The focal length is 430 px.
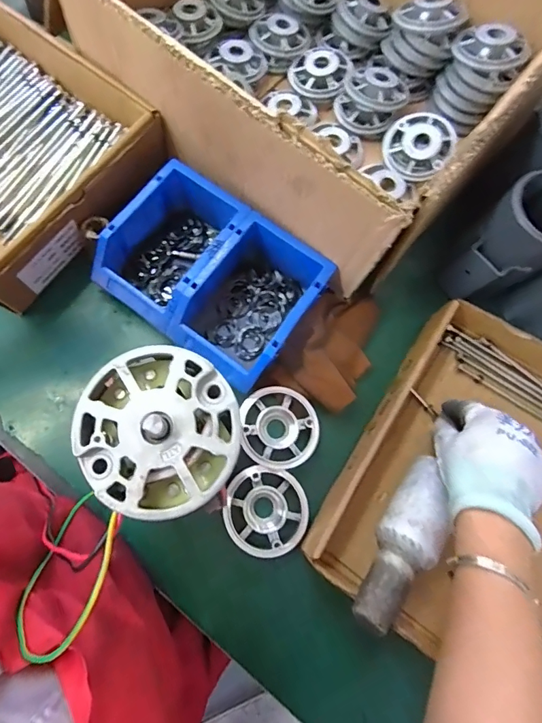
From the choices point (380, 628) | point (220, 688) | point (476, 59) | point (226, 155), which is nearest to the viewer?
point (380, 628)

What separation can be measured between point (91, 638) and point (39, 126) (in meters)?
0.52

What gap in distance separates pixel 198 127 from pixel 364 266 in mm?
216

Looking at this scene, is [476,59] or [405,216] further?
[476,59]

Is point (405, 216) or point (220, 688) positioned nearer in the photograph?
point (405, 216)

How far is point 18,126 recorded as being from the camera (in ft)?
1.49

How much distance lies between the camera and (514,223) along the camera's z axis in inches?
16.71

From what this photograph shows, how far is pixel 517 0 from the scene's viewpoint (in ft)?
1.56

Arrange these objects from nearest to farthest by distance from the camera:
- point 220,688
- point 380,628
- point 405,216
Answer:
point 405,216
point 380,628
point 220,688

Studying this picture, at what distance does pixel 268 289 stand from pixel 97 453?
317 millimetres

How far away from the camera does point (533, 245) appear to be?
421mm

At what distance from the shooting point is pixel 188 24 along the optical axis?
0.48m

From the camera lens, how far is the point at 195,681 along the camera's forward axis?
19.11 inches

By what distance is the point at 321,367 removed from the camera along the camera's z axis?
0.45 meters

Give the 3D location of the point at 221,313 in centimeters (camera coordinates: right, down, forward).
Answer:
(-5.9, -5.8, 47.3)

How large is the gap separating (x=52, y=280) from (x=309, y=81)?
0.40 metres

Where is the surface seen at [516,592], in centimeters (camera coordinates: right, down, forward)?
(16.0, 15.1, 32.4)

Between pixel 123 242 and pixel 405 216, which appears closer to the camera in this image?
pixel 405 216

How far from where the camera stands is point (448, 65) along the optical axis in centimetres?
50.9

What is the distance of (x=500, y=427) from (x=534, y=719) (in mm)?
184

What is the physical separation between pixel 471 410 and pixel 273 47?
1.620 feet

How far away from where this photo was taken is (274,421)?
46.2cm

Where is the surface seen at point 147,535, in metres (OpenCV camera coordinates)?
(-0.124, 0.165, 0.421)
